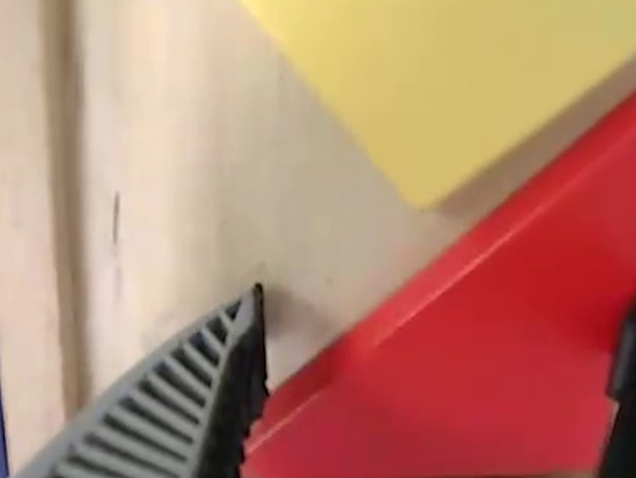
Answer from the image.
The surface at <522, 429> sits 12.9 cm from the camera.
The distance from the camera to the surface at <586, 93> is 11.1 cm.
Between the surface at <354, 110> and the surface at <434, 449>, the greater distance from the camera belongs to the surface at <434, 449>.
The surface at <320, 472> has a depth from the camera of 13.1 cm.
